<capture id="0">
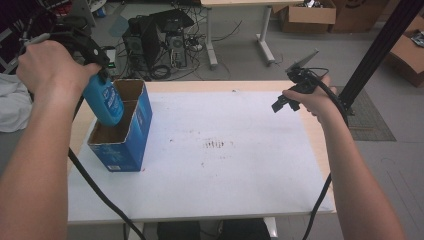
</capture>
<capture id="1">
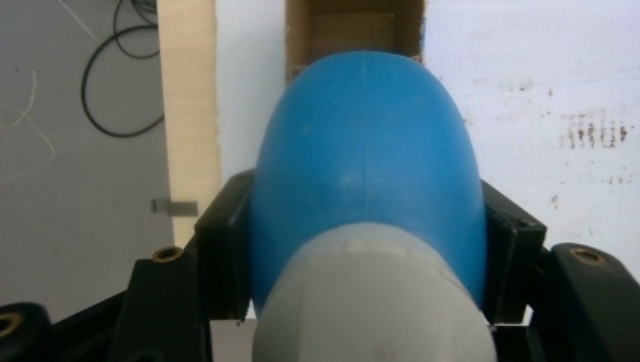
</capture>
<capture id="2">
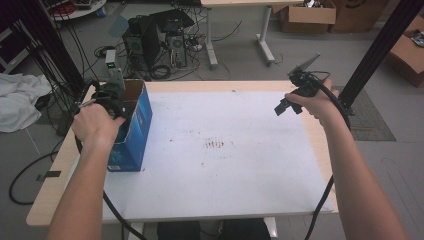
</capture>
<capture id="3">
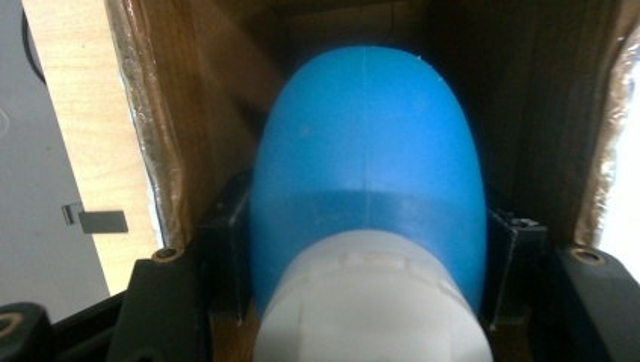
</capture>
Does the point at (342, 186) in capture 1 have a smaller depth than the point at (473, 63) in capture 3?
yes
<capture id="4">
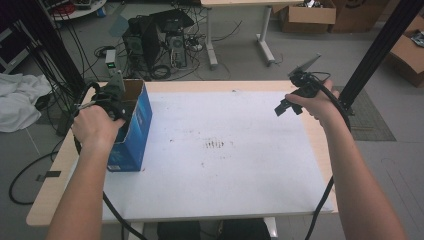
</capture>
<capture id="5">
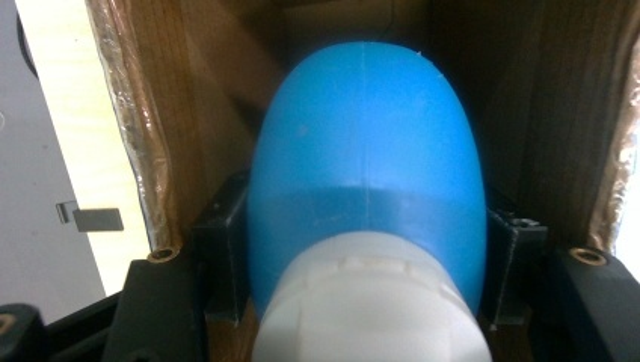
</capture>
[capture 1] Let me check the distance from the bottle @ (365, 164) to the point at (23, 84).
154.5 cm
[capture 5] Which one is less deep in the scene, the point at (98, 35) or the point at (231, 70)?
the point at (98, 35)
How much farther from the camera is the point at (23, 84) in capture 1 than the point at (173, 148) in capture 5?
106.9 cm
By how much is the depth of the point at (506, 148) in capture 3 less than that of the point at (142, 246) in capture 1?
107.0 cm
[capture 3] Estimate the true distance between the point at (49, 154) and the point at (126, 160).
100.3 cm
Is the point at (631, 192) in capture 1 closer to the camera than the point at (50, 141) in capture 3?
yes
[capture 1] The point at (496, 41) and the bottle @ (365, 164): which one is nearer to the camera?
the bottle @ (365, 164)
